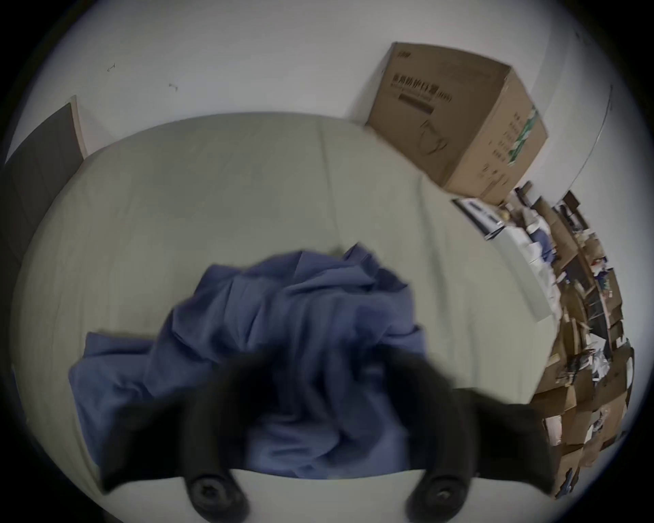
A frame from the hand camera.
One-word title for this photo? Laundry
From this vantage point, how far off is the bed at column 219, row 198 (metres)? 0.260
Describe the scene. A crumpled blue-purple cloth lies on a pale, fabric-covered surface, with two dark gripper fingers in front of it. A large cardboard box stands near the white wall, and a cluttered pile of cardboard and other items is at the right.
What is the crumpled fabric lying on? A pale, cloth-covered surface
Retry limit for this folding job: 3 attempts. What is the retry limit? 3 attempts
